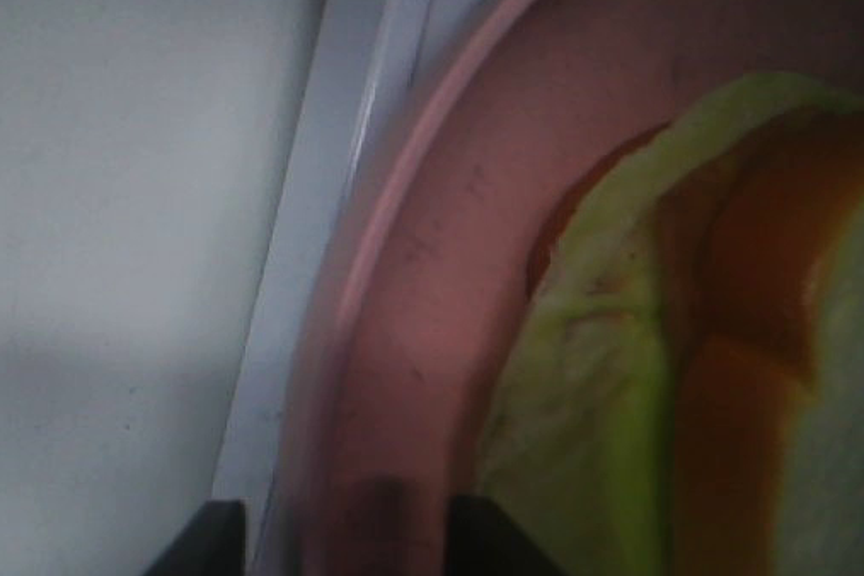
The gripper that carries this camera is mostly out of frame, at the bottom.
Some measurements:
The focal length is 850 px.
Q: Say whether I should move up or down, in my camera's view, to point at the pink plate at pixel (583, 57).
A: up
Q: Looking down from my wrist, is the pink plate at pixel (583, 57) off to my left? Answer yes or no.
A: No
Q: What is the depth value of the pink plate at pixel (583, 57), in millimetres? Just the number.
A: 141
